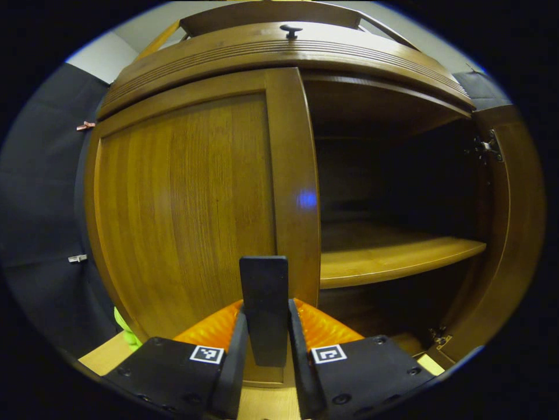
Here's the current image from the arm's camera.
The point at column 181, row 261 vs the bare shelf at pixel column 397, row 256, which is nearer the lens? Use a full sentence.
Between the point at column 181, row 261 and the bare shelf at pixel column 397, row 256, the one more in the foreground is the point at column 181, row 261.
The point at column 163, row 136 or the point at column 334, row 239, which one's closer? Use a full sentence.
Of the point at column 163, row 136 and the point at column 334, row 239, the one nearer the lens is the point at column 163, row 136.
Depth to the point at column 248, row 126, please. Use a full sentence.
From where the picture was taken, the point at column 248, row 126 is about 5.2 inches away.
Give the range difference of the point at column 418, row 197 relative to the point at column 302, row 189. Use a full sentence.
In this image, the point at column 418, row 197 is behind the point at column 302, row 189 by roughly 8.1 inches.
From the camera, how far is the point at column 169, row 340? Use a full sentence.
From where the picture was taken, the point at column 169, row 340 is about 2.2 inches away.
